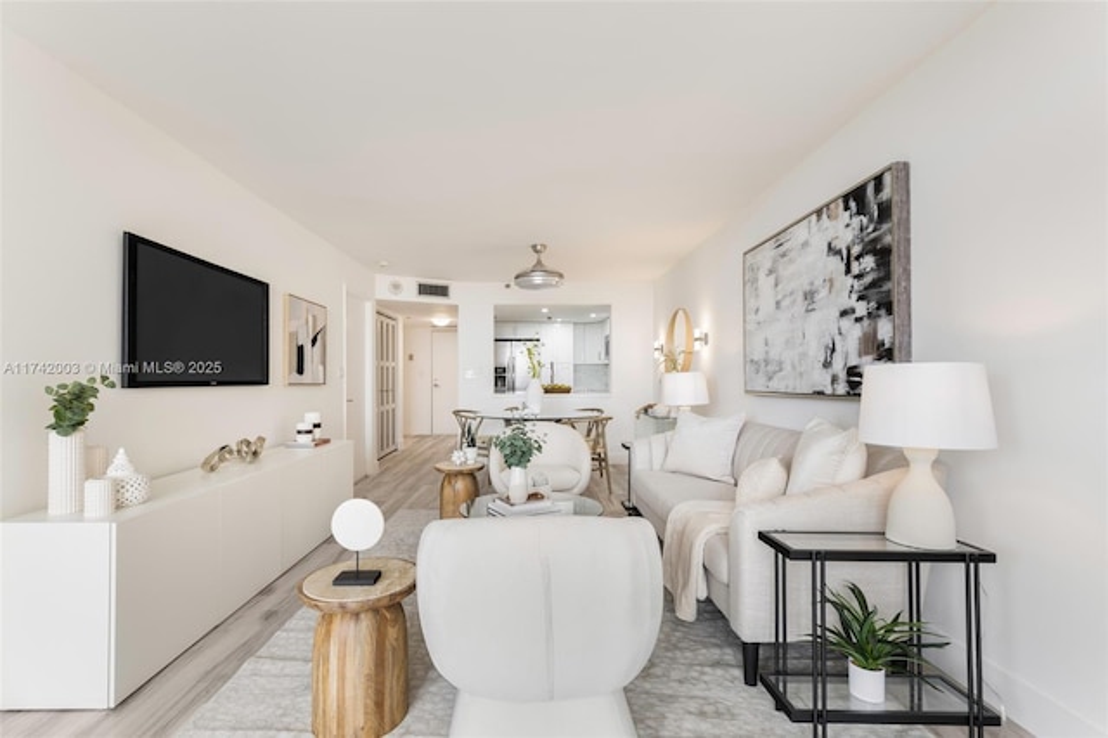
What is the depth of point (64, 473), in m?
2.076
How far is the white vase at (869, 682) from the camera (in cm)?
190.8
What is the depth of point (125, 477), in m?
2.252
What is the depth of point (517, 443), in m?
3.004
